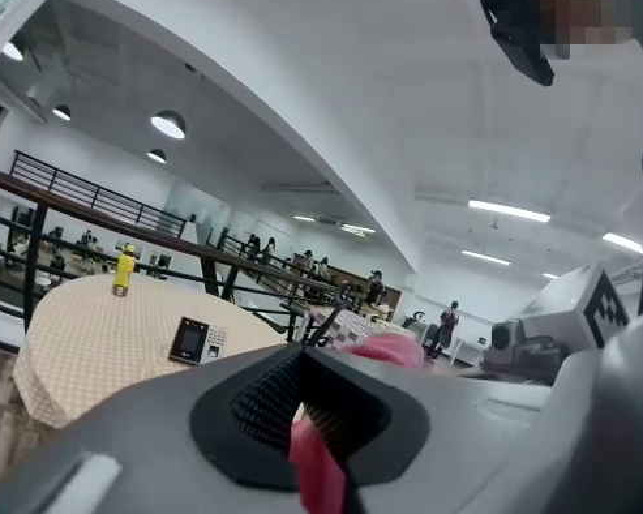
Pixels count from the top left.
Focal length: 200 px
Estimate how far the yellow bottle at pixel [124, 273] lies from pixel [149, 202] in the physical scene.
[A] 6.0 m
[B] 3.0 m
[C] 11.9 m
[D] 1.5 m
[A] 6.0 m
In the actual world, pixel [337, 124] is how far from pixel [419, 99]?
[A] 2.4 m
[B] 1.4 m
[B] 1.4 m
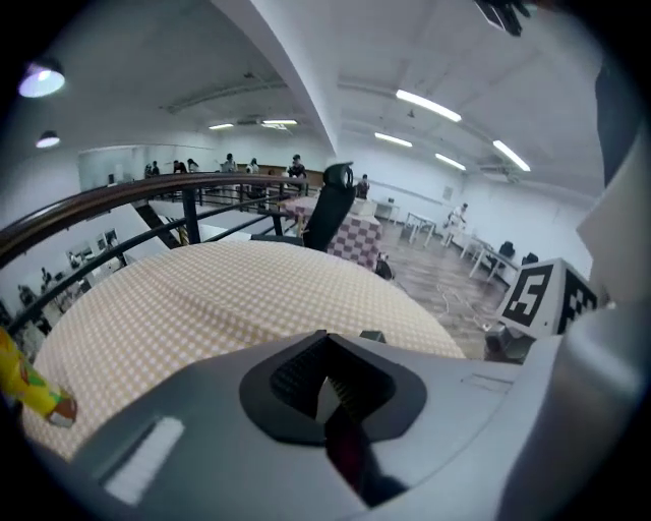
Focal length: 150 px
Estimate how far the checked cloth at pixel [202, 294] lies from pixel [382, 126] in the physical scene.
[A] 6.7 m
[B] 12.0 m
[A] 6.7 m
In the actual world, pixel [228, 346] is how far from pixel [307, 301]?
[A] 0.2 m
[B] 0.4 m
[A] 0.2 m
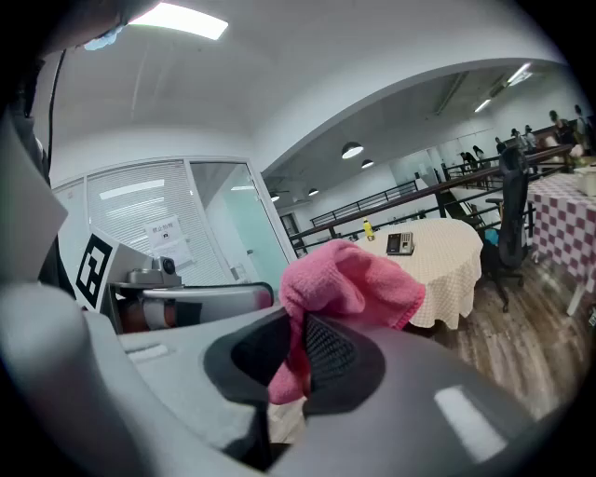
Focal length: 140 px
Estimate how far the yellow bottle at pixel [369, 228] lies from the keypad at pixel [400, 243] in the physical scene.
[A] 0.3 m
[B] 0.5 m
[B] 0.5 m
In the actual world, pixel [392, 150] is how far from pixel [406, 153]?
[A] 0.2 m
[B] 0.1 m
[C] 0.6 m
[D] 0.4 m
[C] 0.6 m
